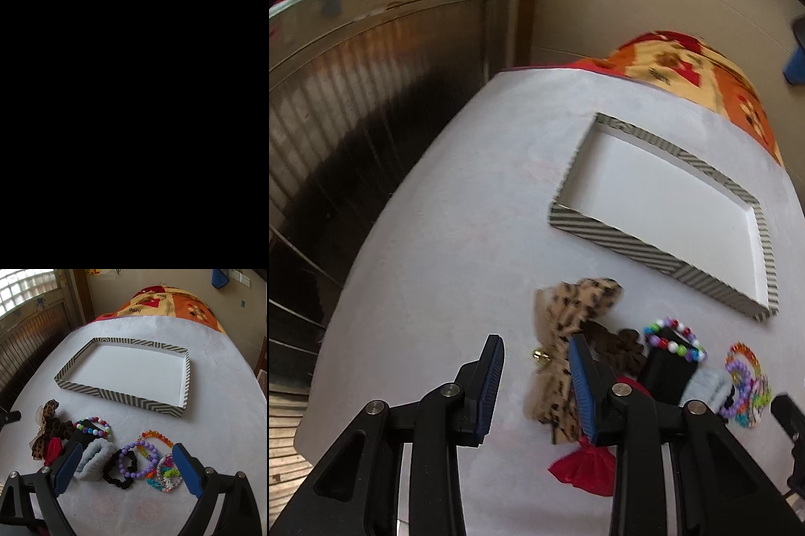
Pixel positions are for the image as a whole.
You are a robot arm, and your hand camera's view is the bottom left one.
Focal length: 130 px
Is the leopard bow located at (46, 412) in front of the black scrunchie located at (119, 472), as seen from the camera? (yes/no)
No.
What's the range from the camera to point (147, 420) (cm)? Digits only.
24.5
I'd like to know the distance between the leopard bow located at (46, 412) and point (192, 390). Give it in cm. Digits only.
34.2
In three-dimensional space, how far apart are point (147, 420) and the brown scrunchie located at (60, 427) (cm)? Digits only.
17.9
